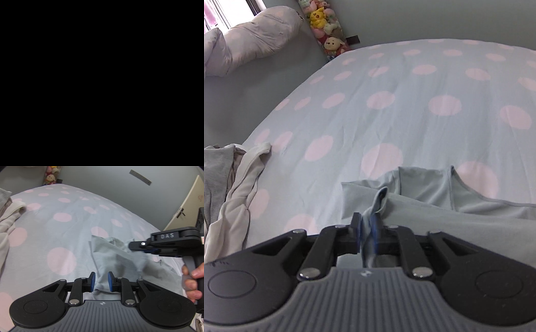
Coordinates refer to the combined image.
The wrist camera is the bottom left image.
Give me the direct distance from the surface at <38, 256> to the bed at <61, 229>. Report lengths in cm. Answer in a sentence. They're about 12 cm apart.
How far apart are the surface at <78, 292> and the surface at <70, 179> in real space, point to point? Report lengths in cm. Tell me briefly. About 189 cm apart.
Is the bed at <61, 229> less than 59 cm out from the lens? Yes or no? yes
Work out how far the surface at <34, 211> is from the surface at <62, 241>. Report lengths in cm. Answer in a sentence. They're about 19 cm apart.
Tell me whether the surface at <78, 292> is closer to the camera than the surface at <70, 179>. Yes or no? yes
